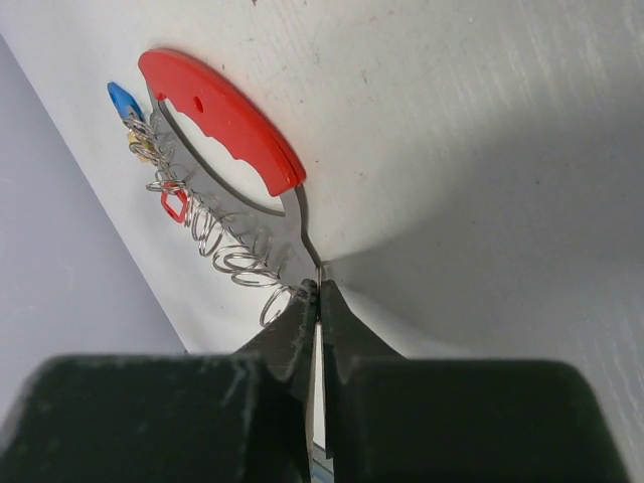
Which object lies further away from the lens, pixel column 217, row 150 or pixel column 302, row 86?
Pixel column 217, row 150.
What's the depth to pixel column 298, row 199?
Around 14.0cm.
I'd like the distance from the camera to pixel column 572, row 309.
Around 8.0cm.
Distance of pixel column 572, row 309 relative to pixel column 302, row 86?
Around 8.8cm.
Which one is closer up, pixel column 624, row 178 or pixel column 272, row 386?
Pixel column 272, row 386.
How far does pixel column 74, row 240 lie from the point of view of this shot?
Around 63.8cm.
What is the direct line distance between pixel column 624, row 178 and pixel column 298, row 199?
Around 9.7cm.
